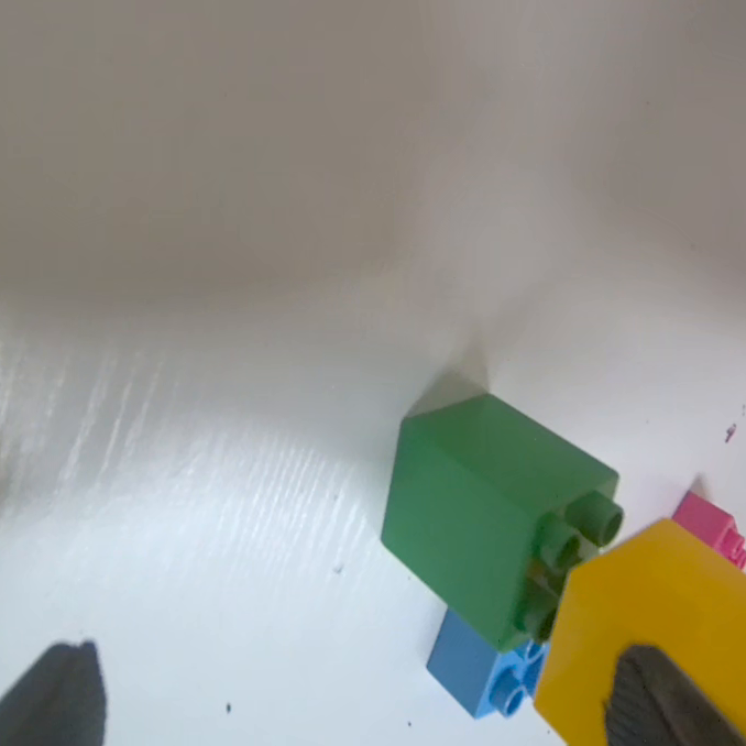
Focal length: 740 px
the green brick at <503, 504> grasp width - 4.1 centimeters.
depth at the green brick at <503, 504> - 14.5 centimeters.
the green brick at <503, 504>–the yellow brick at <664, 595> distance - 3.2 centimeters.
measured depth of the yellow brick at <664, 595> - 13.4 centimeters.
